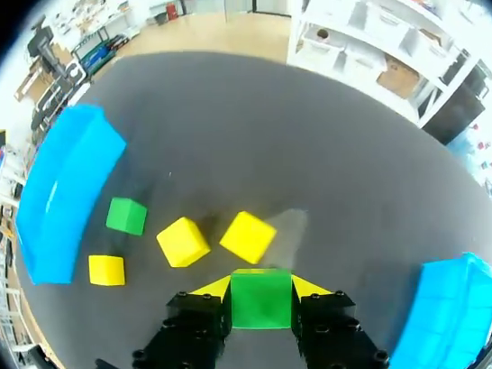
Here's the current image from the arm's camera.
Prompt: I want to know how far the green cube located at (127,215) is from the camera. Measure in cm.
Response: Approximately 14.3 centimeters.

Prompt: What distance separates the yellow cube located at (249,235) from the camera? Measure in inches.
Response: Close to 5.4 inches.

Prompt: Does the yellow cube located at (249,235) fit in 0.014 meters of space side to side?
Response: no

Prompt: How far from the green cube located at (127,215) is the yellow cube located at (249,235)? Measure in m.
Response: Around 0.119 meters.

